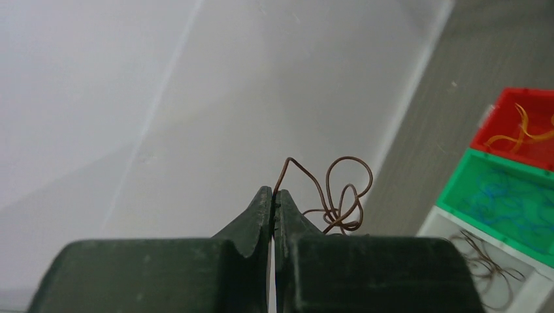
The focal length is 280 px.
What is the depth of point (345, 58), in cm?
69.6
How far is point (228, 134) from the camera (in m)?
0.629
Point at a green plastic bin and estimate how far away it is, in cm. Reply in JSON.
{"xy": [497, 195], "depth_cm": 51.0}
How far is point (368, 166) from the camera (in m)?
0.786
